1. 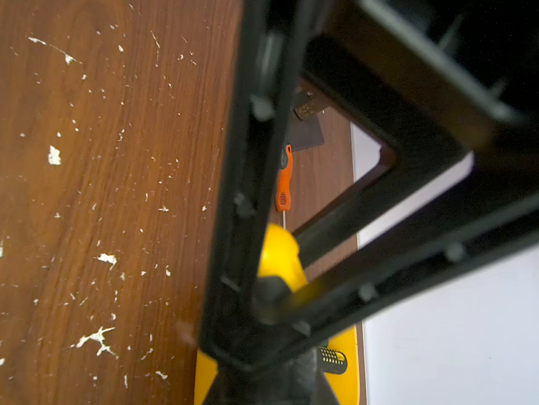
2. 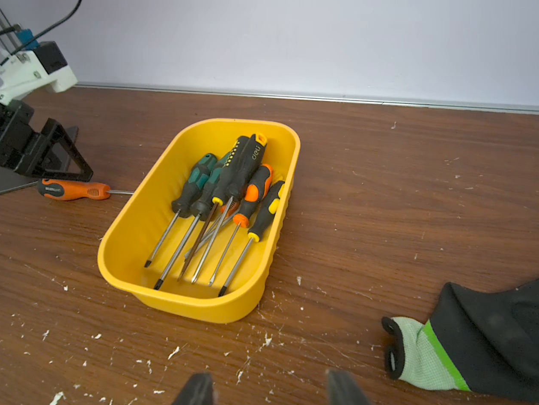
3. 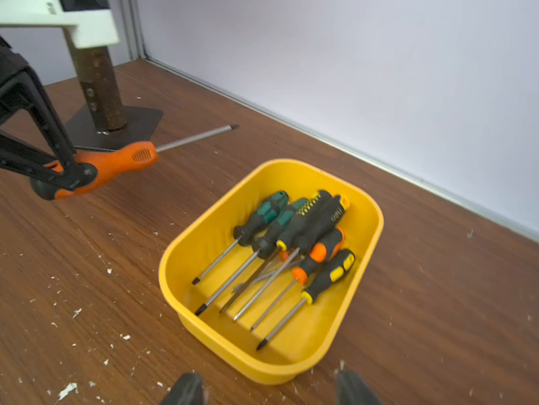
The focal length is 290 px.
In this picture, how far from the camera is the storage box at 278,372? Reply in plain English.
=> About 20.6 cm from the camera.
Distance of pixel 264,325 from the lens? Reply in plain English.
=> The depth is 29.9 cm.
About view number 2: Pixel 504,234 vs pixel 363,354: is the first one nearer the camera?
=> no
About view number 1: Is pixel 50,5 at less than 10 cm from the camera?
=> no
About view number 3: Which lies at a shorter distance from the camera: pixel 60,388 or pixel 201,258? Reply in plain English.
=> I'd say pixel 60,388.
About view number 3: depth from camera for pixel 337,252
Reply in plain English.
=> It's 35.6 cm away.
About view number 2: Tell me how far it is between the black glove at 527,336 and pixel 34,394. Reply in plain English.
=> Roughly 43.4 cm.
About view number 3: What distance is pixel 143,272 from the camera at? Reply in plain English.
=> Its depth is about 33.1 cm.
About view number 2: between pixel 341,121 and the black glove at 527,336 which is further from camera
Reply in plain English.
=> Pixel 341,121 is more distant.
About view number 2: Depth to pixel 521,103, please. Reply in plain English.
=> It's about 48.9 cm away.
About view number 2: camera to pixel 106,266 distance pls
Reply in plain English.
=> Looks like 26.3 cm.
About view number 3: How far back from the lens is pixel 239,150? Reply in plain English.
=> Looks like 55.2 cm.
